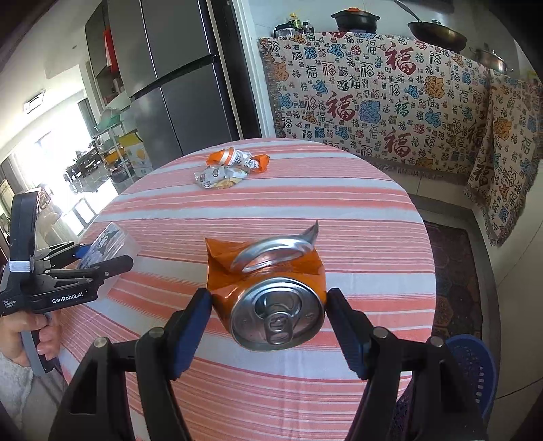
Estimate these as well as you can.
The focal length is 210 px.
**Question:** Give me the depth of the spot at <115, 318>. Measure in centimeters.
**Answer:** approx. 19.1 cm

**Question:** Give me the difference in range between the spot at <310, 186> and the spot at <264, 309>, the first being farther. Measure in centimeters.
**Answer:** approx. 22.2 cm

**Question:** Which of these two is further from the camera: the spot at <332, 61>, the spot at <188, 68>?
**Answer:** the spot at <188, 68>

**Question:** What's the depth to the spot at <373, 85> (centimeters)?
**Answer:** approx. 52.9 cm

